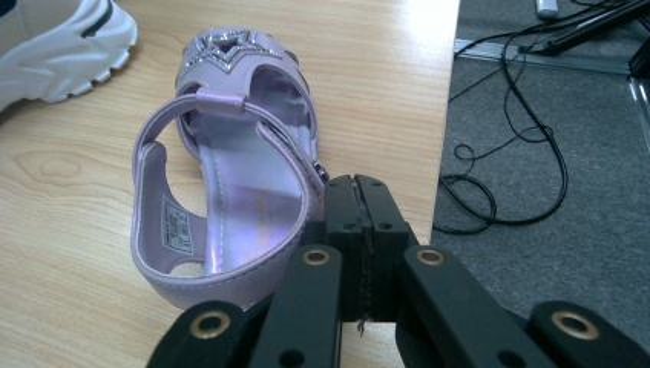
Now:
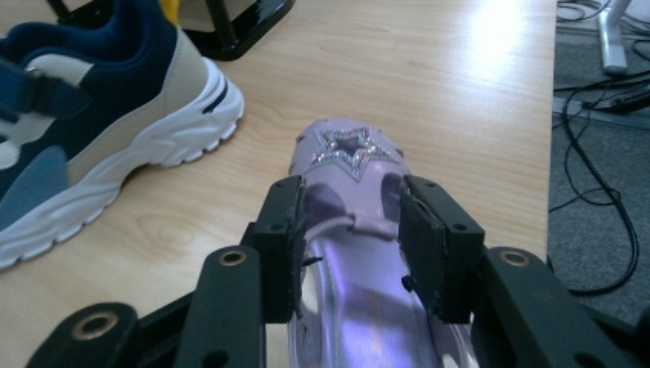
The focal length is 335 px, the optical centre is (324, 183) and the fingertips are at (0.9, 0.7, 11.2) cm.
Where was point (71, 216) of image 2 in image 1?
out of view
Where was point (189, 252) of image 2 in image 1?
[76, 182]
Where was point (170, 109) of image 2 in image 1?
[37, 30]
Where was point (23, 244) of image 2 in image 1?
out of view
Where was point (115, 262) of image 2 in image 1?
out of view
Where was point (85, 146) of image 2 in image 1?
out of view
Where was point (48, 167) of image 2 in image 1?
out of view
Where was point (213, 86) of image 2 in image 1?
[92, 5]
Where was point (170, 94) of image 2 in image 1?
[31, 10]
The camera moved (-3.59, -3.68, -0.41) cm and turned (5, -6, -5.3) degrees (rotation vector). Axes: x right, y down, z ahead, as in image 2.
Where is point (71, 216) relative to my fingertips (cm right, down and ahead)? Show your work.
Same point in image 1: out of view, so can't triangulate
Estimated depth ≈ 20.7 cm
Right of the camera ≈ -15.8 cm
Down from the camera ≈ 2.1 cm
Offset = (right, down, depth) - fingertips = (-15.8, 2.1, 20.7) - (0.9, 0.7, 11.2) = (-16.7, 1.4, 9.5) cm
Is that point where the fingertips would close? no
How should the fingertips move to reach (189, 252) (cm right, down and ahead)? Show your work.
Same point in image 1: (76, 182)
Lens distortion: small
Corrected for the turn = (76, 182) rotated by (-5, 6, 5.3) degrees = (126, 190)
Disparity in x = 126 - 189 = -63 px
Pixels from centre = 126 - 324 = -198 px
Depth = (focal length * move right - pixels from centre * move ahead) / disparity = (335 * (-3.59) - (-198) * (-0.41)) / (-63) = (-1202.65 - 81.18) / (-63) = -1283.83 / (-63) = 20.4 cm
Right of the camera = (x - centre x) * depth / focal length = (189 - 324) * 20.4 / 335 = -8.2 cm
Down from the camera = (y - centre y) * depth / focal length = (252 - 183) * 20.4 / 335 = 4.2 cm
Offset = (right, down, depth) - fingertips = (-8.2, 4.2, 20.4) - (0.9, 0.7, 11.2) = (-9.1, 3.5, 9.2) cm
Is that point where the fingertips would close? no
